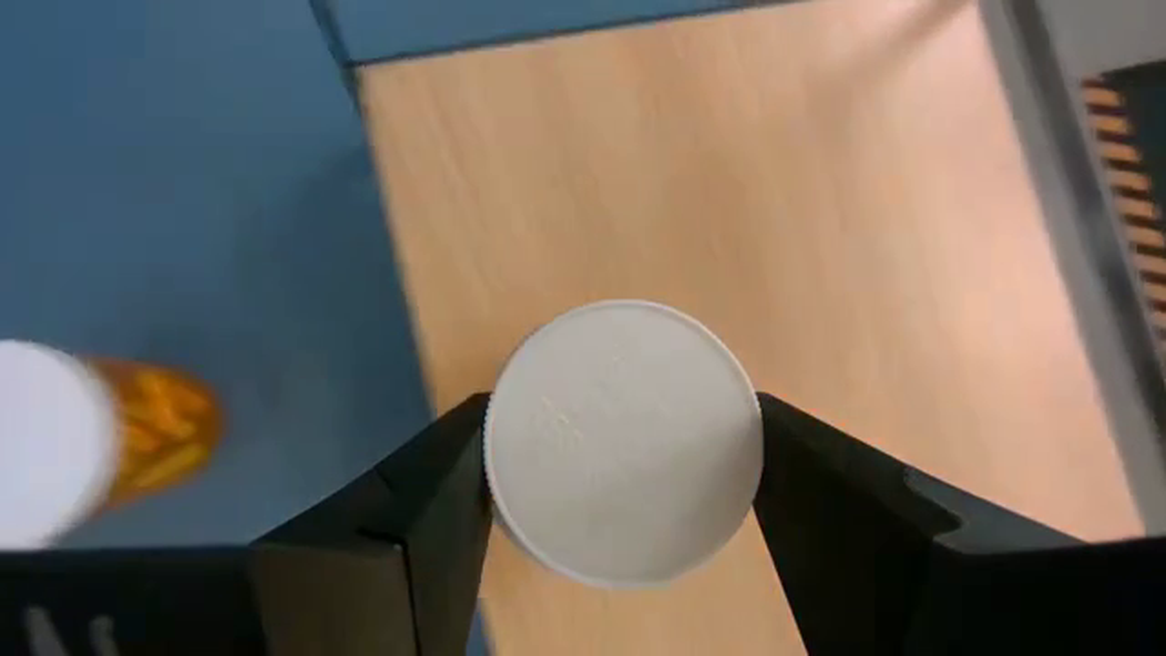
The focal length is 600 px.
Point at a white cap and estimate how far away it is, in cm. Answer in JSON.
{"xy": [59, 412], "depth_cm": 12.1}
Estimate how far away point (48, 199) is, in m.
0.18
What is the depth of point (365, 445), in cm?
19.1
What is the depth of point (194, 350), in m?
0.19
